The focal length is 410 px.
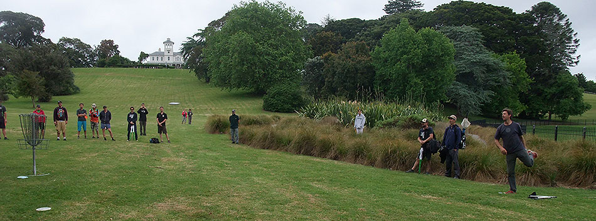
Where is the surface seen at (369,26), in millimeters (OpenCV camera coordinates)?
(13005, -15277, 74750)

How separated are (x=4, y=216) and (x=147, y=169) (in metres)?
4.40

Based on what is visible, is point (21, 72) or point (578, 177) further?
point (21, 72)

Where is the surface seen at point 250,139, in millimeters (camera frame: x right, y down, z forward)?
(-2078, 1263, 17875)

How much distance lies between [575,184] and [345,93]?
125 ft

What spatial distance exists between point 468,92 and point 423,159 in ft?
129

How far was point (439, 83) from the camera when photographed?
45531 millimetres

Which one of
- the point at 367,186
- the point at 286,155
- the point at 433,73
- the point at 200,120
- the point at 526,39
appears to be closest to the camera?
the point at 367,186

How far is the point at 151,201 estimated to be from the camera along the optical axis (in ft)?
22.7

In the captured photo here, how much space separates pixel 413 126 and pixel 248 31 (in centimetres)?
4121

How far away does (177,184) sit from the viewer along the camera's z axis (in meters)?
8.41

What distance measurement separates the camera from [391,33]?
48.1m

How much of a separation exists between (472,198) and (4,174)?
32.0 feet

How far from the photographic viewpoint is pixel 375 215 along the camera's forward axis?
6.34 m

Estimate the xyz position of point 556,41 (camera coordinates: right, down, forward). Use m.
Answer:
(35.10, -9.40, 56.00)

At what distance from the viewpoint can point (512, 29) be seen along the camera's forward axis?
5481 centimetres

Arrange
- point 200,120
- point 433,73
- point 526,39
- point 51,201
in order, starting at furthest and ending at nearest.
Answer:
point 526,39
point 433,73
point 200,120
point 51,201

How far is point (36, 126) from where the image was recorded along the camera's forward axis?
10.4 metres

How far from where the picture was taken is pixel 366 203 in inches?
281

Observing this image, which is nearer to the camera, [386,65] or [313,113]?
[313,113]

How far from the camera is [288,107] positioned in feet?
158

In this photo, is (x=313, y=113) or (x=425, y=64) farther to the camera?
(x=425, y=64)

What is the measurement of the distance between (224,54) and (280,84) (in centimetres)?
994
